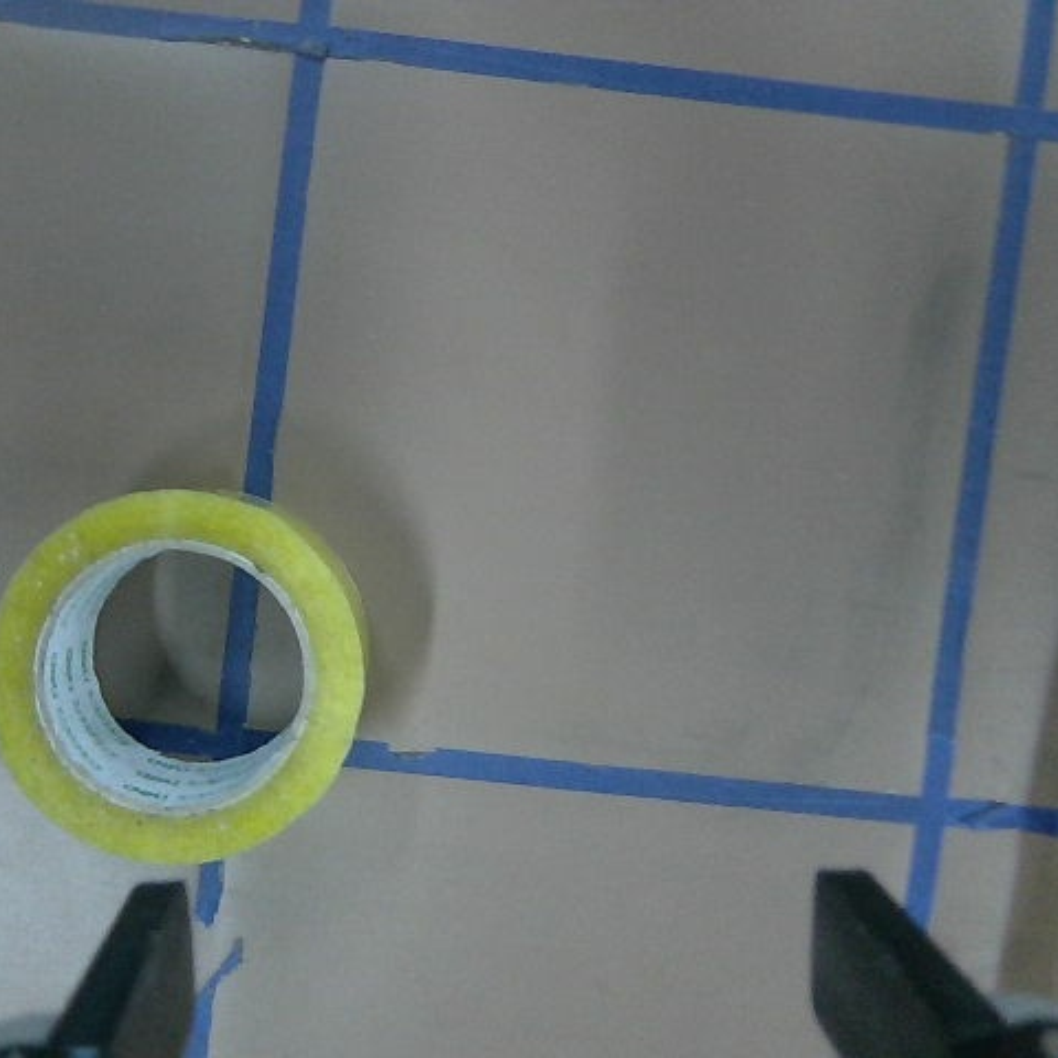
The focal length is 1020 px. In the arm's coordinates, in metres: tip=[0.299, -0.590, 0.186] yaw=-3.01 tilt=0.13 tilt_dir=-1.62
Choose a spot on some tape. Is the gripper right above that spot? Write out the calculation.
Tape: pixel (146, 805)
Going straight down, the gripper lands at: (447, 715)
Gap right in the picture ≈ -0.092 m
Gap up in the picture ≈ -0.018 m
Picture right, in the arm's axes = (cos(yaw), sin(yaw)) = (cos(-3.01), sin(-3.01)) = (-0.991, -0.131)
Picture up, in the arm's axes = (-sin(yaw), cos(yaw)) = (0.131, -0.991)
Move = gap right × picture right + gap up × picture up = -0.092 × (-0.991, -0.131) + (-0.018) × (0.131, -0.991) = (0.089, 0.030) m
Goal = tip + move = (0.299, -0.590) + (0.089, 0.030) = (0.388, -0.560) m
Length of the move = √(0.089² + 0.030²) = 0.094 m
Lined up (within 0.02 m)? 0.094 ≥ 0.02, so no
